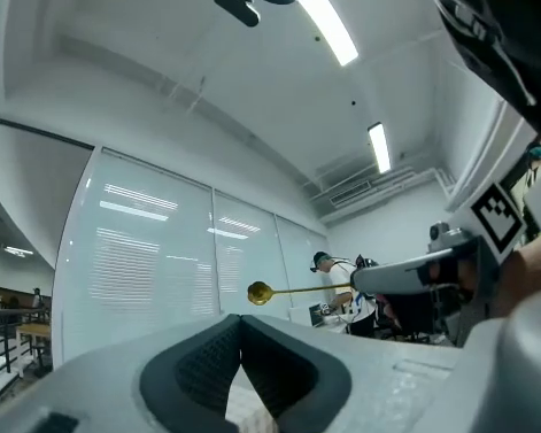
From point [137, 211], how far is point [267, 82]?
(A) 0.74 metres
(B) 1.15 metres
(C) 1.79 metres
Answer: C
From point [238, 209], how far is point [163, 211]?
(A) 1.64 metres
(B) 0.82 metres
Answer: B
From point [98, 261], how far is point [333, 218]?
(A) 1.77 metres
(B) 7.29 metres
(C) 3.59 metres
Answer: C
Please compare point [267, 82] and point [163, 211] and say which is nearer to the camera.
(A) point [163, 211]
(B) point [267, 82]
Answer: A
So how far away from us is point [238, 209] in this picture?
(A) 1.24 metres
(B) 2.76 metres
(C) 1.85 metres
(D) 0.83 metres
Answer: C
